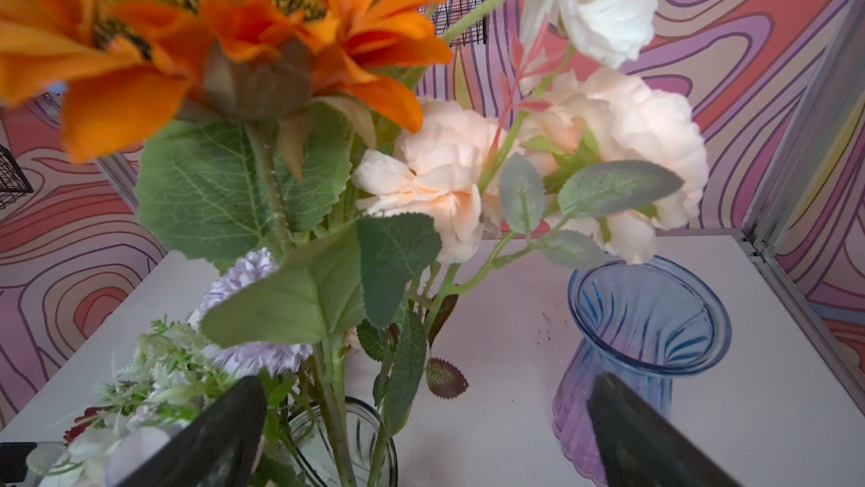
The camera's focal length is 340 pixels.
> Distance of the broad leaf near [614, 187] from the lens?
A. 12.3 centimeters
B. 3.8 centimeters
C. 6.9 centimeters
A
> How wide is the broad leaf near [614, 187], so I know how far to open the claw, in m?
0.019 meters
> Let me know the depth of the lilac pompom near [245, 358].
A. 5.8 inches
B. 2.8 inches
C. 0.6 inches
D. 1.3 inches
A
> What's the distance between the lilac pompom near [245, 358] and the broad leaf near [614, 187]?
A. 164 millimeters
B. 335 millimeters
A
